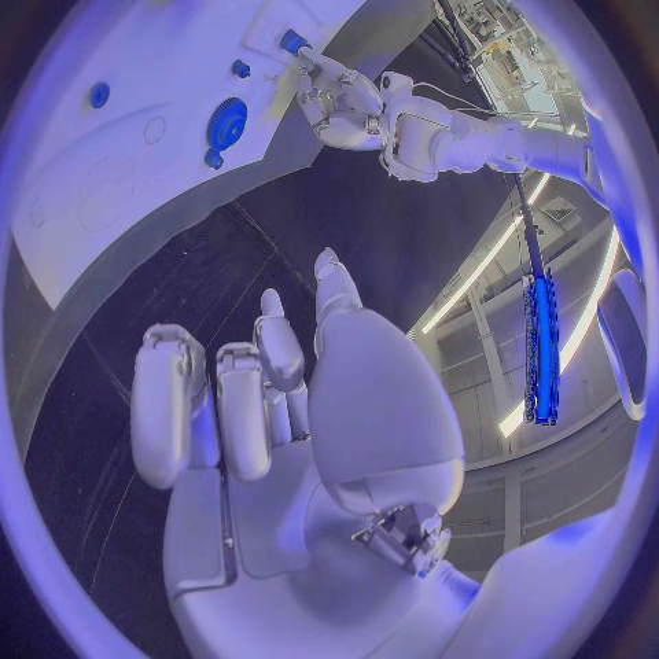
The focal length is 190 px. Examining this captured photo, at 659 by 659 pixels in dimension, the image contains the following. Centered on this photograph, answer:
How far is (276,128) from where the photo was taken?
268mm

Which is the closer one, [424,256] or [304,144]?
[304,144]

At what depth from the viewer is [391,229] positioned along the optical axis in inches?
39.52

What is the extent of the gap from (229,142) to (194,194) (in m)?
0.09

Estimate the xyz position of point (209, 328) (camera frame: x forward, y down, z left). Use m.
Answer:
(0.668, 0.001, 0.465)

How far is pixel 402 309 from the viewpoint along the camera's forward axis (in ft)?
4.16

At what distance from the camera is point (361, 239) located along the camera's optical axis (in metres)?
1.02

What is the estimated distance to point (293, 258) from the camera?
0.96 m

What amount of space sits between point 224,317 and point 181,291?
7.77 inches

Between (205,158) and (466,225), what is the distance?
1470 millimetres

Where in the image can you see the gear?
[227, 122]

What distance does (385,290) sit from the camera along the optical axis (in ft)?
3.89

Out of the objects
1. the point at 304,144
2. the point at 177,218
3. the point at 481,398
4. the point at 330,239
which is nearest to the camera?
the point at 177,218

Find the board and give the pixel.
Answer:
(124, 153)

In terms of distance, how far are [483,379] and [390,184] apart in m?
2.55

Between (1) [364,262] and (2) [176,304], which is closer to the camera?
(2) [176,304]

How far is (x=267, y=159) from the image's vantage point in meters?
0.34

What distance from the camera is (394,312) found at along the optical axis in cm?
127.1

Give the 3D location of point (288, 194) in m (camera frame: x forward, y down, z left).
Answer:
(0.846, -0.552, 0.178)
